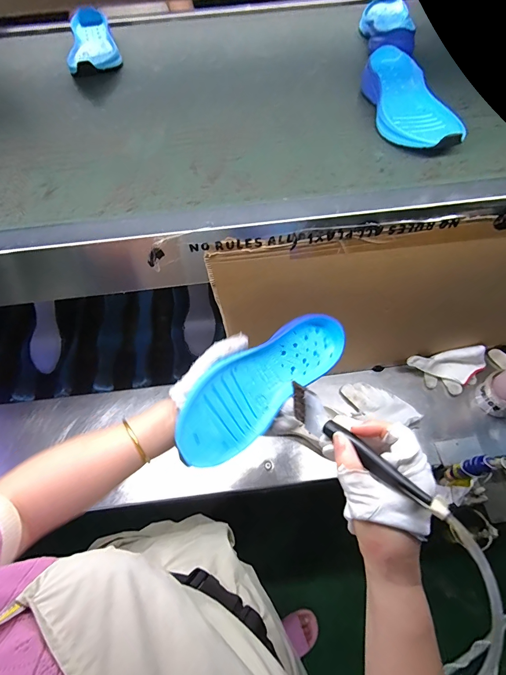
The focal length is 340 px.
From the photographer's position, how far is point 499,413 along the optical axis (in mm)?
701

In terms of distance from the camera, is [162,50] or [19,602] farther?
[162,50]

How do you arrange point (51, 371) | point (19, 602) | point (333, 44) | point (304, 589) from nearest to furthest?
point (19, 602) → point (333, 44) → point (51, 371) → point (304, 589)

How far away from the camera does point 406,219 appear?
0.43 metres

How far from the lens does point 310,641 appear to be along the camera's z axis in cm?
106.7

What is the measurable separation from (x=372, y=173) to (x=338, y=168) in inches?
1.83

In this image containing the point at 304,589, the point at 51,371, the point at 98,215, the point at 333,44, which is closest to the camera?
the point at 98,215

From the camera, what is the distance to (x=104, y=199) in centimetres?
45.3

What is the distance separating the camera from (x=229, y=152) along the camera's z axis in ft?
1.67

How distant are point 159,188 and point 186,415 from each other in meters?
0.31

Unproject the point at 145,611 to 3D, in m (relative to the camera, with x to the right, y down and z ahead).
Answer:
(-0.072, 0.184, 0.228)

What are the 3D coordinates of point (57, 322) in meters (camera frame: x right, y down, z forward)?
(-0.487, -0.037, 0.842)

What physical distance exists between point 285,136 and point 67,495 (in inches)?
22.15

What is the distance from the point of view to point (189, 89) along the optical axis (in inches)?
23.82

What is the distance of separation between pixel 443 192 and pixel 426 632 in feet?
1.49

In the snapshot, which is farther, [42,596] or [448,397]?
[448,397]

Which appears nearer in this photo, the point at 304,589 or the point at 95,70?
the point at 95,70

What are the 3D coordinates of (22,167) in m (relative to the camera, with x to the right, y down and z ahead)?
(-0.347, -0.256, 0.507)

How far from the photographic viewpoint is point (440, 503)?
0.834 ft

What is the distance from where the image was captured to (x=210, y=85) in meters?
0.61

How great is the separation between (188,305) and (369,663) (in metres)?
0.74

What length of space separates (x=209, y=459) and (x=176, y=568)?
5.19 inches

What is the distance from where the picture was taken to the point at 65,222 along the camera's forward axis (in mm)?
430
